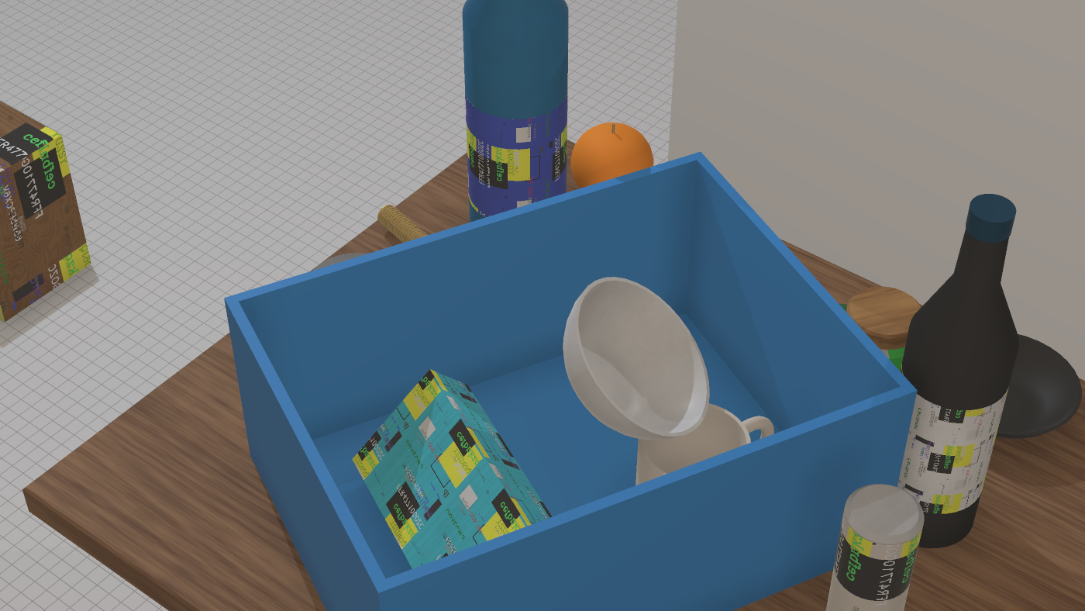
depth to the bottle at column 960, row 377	119 centimetres
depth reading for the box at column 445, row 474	126 centimetres
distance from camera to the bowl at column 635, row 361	132 centimetres
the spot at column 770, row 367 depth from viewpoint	138 centimetres
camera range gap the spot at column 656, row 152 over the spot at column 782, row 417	173 centimetres
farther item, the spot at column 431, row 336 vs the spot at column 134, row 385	The spot at column 134, row 385
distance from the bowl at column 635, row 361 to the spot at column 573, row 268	12 centimetres
